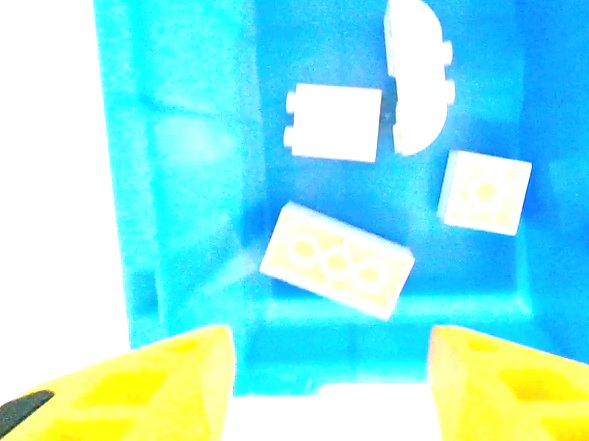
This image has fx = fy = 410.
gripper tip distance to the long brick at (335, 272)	0.094 metres
